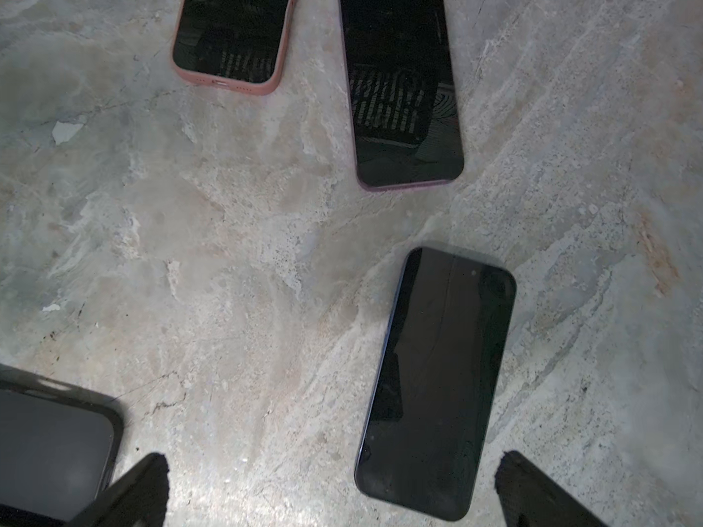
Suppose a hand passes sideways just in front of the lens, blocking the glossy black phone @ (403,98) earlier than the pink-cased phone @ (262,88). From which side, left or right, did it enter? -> right
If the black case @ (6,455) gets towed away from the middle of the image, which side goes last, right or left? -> right
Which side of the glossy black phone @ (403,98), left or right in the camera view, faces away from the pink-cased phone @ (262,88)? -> right
